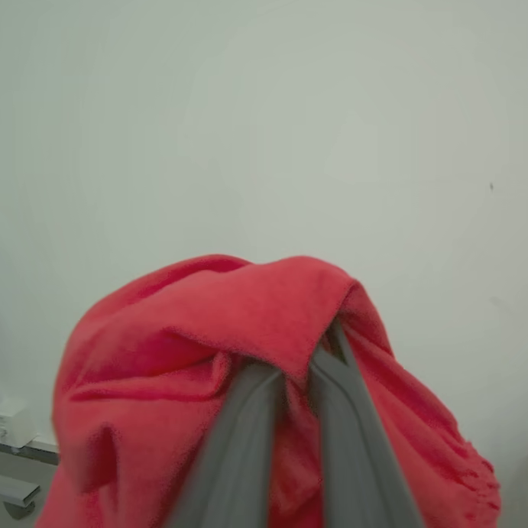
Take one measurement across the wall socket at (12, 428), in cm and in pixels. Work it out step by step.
Actual size ≈ 12.3 cm
Opposite edges: (4, 399), (19, 448)
Size in pixels = √((19 − 4)² + (448 − 399)²) = 51 px
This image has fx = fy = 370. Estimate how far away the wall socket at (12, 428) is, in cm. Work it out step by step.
Distance from the camera = focal length × actual size / size in pixels = 370 × 12.3 / 51 = 89.2 cm
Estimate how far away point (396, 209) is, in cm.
50.6
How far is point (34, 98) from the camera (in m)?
0.63
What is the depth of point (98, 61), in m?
0.57
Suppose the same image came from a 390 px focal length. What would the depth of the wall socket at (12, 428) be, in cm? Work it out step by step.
Distance from the camera = focal length × actual size / size in pixels = 390 × 12.3 / 51 = 94.1 cm
